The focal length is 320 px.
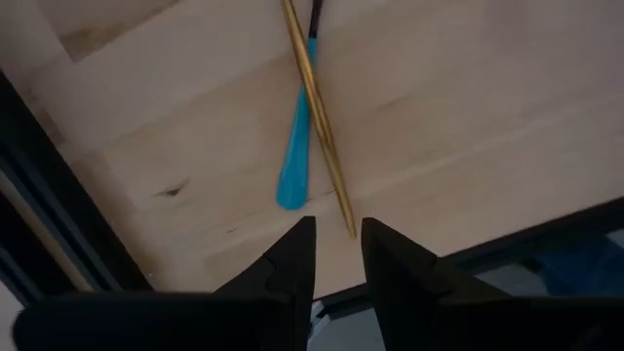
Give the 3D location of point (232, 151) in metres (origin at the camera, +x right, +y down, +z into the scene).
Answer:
(-0.051, -0.017, 0.198)

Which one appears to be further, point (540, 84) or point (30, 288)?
point (30, 288)

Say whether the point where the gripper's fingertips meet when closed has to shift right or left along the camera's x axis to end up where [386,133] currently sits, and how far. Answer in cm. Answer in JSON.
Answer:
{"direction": "right", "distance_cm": 3.3}

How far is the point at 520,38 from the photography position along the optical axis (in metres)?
0.17

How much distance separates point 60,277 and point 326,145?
0.727ft

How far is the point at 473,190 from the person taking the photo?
0.20 meters

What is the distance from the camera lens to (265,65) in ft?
0.59

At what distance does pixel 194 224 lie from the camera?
218mm

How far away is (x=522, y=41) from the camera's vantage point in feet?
0.55

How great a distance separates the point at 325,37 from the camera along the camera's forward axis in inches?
6.79

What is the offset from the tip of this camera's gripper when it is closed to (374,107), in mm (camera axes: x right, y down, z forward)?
(25, -61, 75)

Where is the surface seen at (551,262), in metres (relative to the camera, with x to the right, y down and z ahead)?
(0.161, 0.057, 0.212)

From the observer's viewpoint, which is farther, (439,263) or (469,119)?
(469,119)

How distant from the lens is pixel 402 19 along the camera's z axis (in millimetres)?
167

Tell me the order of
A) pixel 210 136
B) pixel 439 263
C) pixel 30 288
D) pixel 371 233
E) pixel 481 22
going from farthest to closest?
pixel 30 288 > pixel 210 136 > pixel 481 22 > pixel 371 233 > pixel 439 263

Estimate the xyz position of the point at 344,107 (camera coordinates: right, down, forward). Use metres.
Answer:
(0.018, -0.042, 0.185)

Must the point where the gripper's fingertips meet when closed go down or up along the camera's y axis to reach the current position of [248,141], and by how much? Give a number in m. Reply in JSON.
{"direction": "up", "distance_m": 0.042}

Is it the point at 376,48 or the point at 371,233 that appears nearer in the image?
the point at 371,233

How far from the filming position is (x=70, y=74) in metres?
0.19

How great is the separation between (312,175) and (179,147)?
8.6cm

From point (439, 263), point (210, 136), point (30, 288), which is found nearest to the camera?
point (439, 263)

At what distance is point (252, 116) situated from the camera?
0.19 metres

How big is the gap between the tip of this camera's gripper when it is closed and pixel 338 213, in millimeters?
100

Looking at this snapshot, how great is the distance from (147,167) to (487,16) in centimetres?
21.8

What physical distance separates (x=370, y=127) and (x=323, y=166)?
1.48 inches

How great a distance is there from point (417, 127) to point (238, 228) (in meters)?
0.13

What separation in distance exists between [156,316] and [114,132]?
0.20 metres
